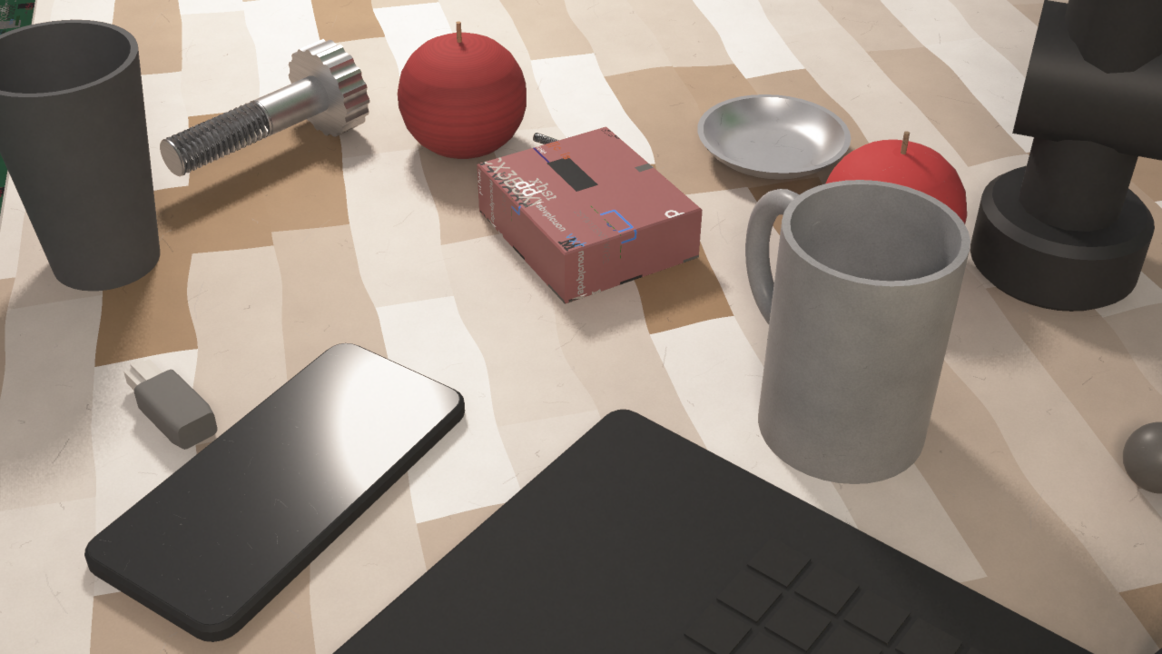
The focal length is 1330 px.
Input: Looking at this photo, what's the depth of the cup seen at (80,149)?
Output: 54.7 cm.
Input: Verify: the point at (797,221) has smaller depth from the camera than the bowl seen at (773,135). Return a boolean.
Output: True
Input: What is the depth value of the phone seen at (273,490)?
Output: 49.1 cm.
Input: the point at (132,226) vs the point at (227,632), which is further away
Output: The point at (132,226).
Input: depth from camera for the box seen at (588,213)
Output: 59.9 cm.
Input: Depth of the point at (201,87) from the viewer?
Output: 74.4 cm.
